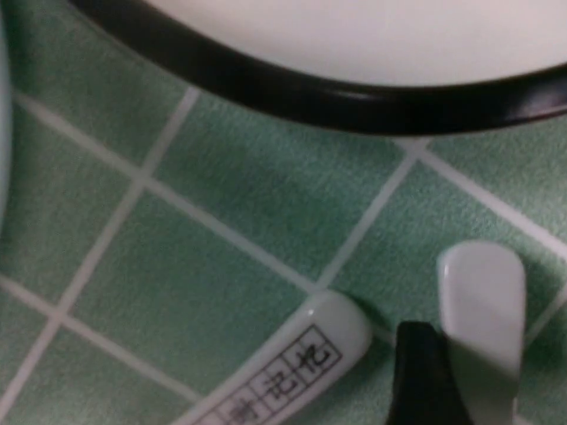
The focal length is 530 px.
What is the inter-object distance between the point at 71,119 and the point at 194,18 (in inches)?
1.60

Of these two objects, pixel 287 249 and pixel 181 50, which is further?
pixel 287 249

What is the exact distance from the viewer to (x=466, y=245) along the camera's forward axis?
11.8 cm

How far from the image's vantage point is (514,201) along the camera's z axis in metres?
0.12

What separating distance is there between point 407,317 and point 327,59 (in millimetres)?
65

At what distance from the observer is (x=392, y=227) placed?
12.5 cm

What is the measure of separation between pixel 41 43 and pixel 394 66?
0.258ft

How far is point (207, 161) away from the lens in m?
0.13

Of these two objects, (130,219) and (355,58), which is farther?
(130,219)

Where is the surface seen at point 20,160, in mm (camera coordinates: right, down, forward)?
(-61, -12, 130)

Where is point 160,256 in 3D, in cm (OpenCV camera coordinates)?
(-2.9, 1.1, 13.1)

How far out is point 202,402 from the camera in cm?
13.7

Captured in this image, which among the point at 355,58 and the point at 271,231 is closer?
the point at 355,58

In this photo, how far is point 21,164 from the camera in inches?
5.12

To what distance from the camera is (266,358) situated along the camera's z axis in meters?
0.13

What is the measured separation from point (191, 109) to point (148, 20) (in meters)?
0.03

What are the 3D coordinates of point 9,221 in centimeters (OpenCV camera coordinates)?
(-6.5, 0.2, 13.3)

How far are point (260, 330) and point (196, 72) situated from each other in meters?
0.06

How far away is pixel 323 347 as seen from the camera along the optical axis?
0.407 feet

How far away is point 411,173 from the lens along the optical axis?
0.402ft

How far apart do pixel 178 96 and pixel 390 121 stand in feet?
0.17
